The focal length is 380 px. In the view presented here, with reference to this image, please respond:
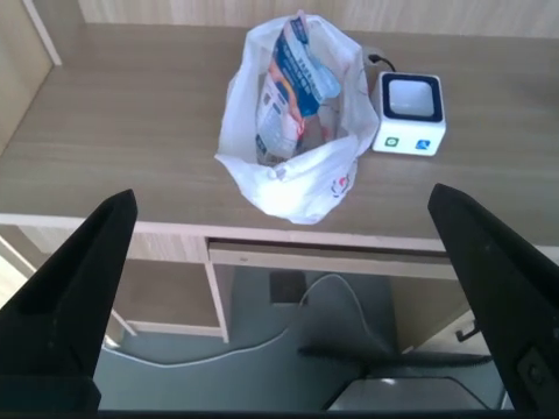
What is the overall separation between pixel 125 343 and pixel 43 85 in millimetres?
717

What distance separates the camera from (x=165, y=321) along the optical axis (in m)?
0.981

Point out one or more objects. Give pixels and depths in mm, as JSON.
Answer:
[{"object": "bag", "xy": [294, 116], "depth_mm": 468}]

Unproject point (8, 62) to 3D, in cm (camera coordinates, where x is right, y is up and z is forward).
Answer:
(-39.9, 21.7, 54.1)

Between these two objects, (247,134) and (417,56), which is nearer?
(247,134)

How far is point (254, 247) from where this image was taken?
57.8 centimetres

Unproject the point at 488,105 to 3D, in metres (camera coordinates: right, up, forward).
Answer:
(0.331, 0.166, 0.659)

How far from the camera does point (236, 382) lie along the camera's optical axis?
101.0cm

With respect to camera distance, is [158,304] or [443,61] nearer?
[443,61]

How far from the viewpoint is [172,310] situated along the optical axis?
997mm

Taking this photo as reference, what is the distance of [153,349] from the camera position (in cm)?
103.8

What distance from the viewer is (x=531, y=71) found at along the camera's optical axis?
2.352 ft

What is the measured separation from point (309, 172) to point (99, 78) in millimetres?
441

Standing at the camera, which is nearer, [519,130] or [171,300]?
[519,130]

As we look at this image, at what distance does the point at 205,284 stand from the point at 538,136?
79.0 cm

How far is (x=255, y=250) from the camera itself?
578mm

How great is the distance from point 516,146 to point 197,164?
0.468 meters

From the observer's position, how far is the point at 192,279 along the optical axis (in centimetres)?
104.9
